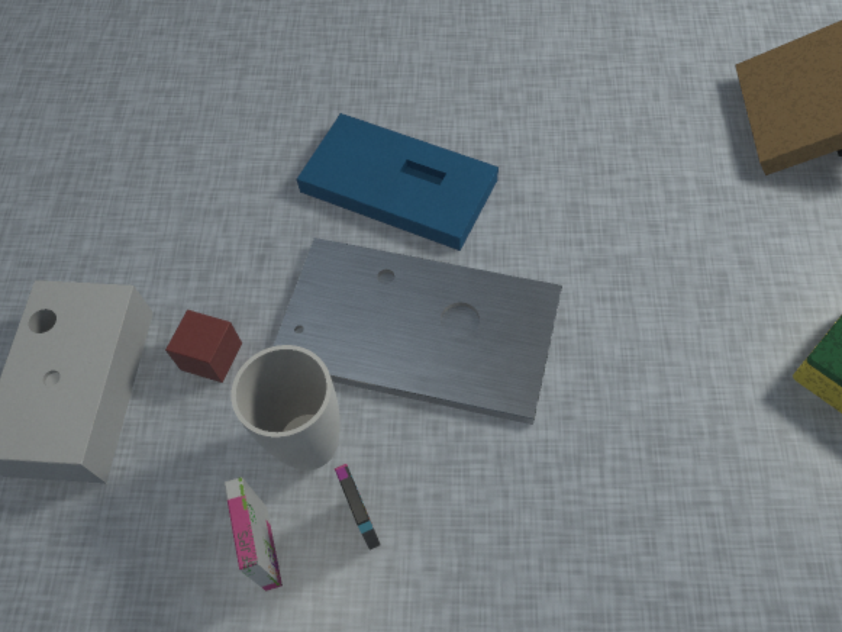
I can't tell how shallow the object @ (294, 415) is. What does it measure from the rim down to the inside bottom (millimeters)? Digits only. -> 76
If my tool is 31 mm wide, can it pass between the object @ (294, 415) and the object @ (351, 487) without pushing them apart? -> no
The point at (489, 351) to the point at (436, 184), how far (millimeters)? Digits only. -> 132
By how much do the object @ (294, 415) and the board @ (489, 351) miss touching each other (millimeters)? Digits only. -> 22
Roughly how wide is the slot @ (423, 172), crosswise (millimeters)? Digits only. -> 12
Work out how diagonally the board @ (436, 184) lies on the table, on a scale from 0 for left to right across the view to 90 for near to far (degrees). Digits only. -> 25
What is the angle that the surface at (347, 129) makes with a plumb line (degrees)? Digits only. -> 90
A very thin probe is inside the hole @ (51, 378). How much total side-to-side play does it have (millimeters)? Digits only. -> 10
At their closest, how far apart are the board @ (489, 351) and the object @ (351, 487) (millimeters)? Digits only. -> 67
